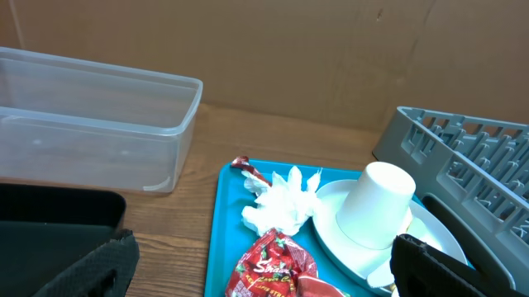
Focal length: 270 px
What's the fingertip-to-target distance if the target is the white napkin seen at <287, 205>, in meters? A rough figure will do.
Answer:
0.21 meters from the fingertips.
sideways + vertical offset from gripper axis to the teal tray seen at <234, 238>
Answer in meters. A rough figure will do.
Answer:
To center the teal tray seen at <234, 238> on the tool axis, the gripper moves 0.03 meters left and 0.15 meters down.
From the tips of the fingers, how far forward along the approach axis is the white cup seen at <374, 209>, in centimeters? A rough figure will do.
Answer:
About 17 centimeters along the axis.
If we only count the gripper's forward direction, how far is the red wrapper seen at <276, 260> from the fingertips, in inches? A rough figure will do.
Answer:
Close to 5 inches.
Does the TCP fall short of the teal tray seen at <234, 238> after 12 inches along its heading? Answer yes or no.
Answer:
No.
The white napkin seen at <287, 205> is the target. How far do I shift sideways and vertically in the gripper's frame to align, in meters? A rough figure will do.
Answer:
You'd move 0.02 meters right and 0.12 meters down.
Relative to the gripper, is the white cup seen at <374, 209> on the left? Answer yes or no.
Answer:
No.
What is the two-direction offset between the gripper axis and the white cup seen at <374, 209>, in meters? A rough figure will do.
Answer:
In the gripper's frame, pointing the fingers straight at the white cup seen at <374, 209> calls for a shift of 0.12 meters right and 0.12 meters down.
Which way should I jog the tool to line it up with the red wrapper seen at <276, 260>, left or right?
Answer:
For the red wrapper seen at <276, 260>, it's right.
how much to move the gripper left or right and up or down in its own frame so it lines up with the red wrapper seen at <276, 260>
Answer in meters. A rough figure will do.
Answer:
The gripper should go 0.01 meters right and 0.14 meters down.
